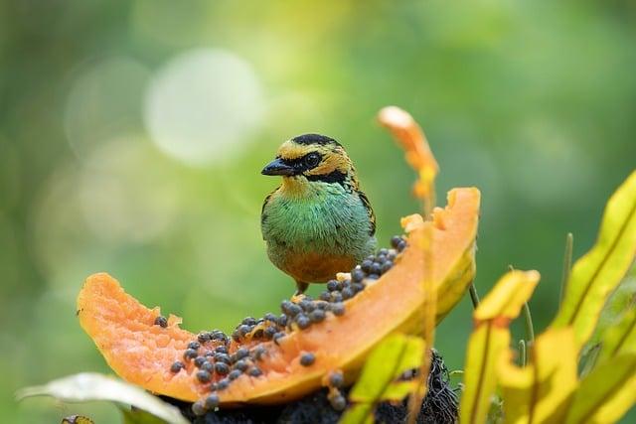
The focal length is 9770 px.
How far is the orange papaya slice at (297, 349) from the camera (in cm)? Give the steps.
Opposite edges: (77, 316), (479, 220)
Physical span ≈ 16.3 cm
Apparent span = √((479 − 77)² + (316 − 220)²) = 413 px
Depth = focal length × physical span / apparent span = 9770 × 16.3 / 413 = 385.6 cm
